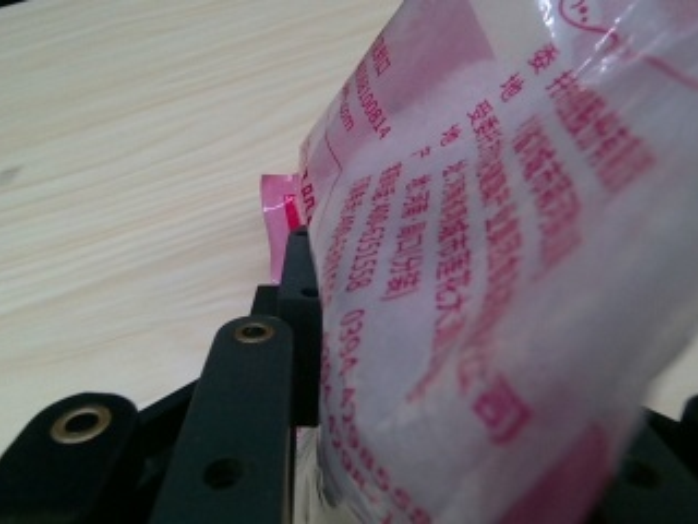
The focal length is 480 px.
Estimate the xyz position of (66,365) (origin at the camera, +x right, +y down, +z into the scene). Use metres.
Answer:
(-0.106, 0.039, 0.174)

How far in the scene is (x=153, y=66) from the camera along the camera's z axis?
11.45 inches

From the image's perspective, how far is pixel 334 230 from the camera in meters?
0.099

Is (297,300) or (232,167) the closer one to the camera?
(297,300)

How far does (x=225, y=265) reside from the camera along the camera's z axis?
0.642ft

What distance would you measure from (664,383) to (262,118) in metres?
0.210

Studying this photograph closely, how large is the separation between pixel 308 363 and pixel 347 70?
0.734ft

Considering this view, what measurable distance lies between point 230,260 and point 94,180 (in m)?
0.095

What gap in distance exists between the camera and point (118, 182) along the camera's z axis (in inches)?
9.08

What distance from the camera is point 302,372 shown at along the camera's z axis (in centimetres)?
8.6

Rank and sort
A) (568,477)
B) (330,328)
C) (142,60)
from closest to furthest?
1. (568,477)
2. (330,328)
3. (142,60)

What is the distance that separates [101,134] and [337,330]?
0.767 feet

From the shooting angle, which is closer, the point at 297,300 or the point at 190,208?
the point at 297,300

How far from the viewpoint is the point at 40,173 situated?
0.239 m

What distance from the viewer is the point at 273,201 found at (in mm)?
174

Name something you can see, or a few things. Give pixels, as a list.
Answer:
- printed film (483, 274)

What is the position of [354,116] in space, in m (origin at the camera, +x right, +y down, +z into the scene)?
(0.001, -0.035, 0.114)

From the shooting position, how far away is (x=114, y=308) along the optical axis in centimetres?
18.7
